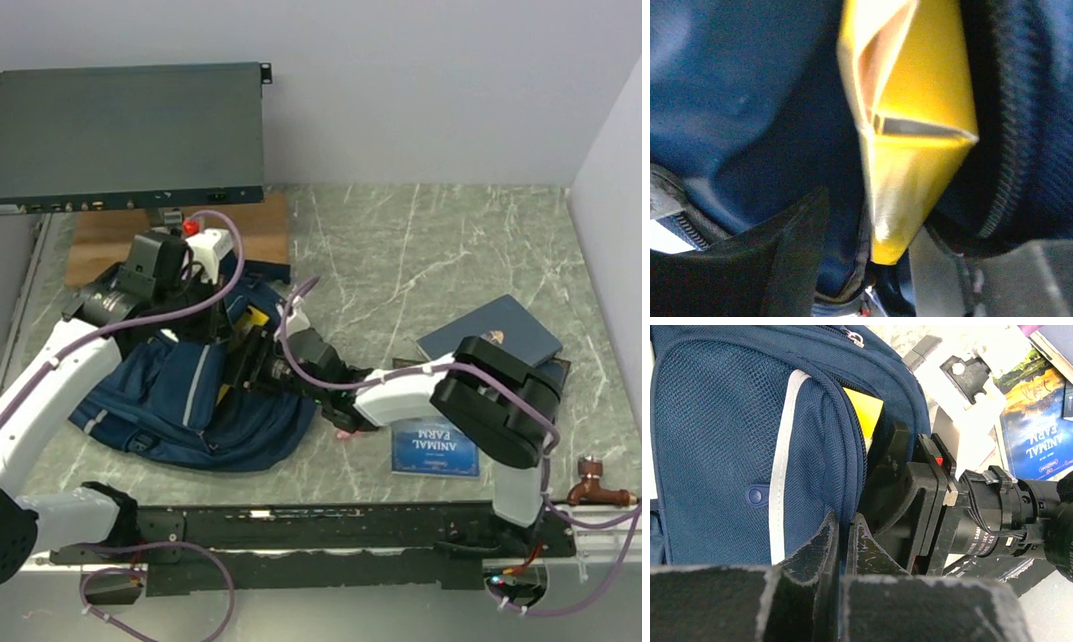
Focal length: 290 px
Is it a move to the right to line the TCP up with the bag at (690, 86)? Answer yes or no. no
